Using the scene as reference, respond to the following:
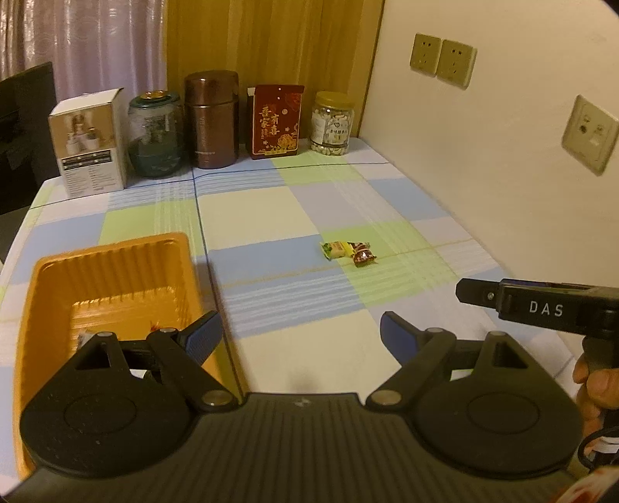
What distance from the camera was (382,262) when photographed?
415 millimetres

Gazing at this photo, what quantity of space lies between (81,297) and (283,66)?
1.984ft

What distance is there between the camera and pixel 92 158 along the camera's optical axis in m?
0.414

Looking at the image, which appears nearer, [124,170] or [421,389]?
[421,389]

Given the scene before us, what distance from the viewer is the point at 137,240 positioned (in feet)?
1.006

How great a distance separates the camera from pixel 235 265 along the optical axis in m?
0.383

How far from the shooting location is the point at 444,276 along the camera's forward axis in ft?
1.325

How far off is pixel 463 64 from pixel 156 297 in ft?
2.086

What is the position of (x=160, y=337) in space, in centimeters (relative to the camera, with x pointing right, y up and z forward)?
(-5.0, -3.3, 9.0)

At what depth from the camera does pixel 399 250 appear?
43.9cm

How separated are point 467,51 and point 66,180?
2.635 feet

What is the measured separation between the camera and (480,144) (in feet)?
1.417

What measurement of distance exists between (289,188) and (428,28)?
470mm

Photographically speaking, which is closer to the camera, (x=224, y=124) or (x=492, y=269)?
(x=492, y=269)

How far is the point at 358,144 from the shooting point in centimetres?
73.4

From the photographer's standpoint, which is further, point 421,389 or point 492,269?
point 492,269

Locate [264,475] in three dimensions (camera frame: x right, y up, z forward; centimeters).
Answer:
(-0.6, -4.0, 3.8)

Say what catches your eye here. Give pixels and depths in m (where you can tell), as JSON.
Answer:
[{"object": "white carton", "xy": [91, 143], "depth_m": 0.396}, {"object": "dark glass jar", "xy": [156, 136]}, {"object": "tall brown metal canister", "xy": [212, 118], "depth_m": 0.504}, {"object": "red printed box", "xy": [276, 121], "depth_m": 0.566}, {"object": "orange ribbed plastic tray", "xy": [50, 294]}]
